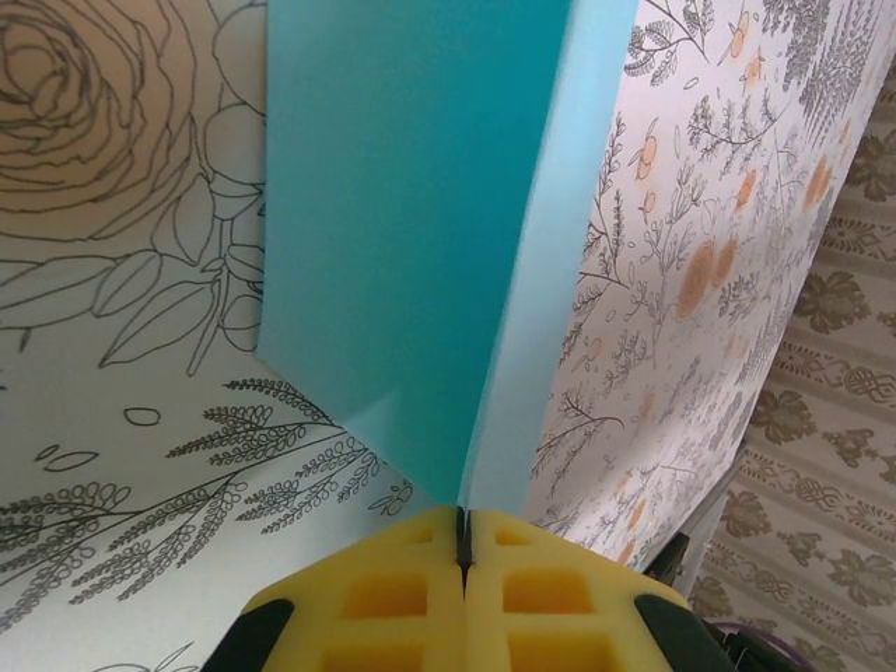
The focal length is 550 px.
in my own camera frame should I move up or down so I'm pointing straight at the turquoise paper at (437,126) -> Up
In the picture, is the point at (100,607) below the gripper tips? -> Yes
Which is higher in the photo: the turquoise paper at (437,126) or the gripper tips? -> The turquoise paper at (437,126)
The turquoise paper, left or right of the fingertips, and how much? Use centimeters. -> 0.4 cm to the left
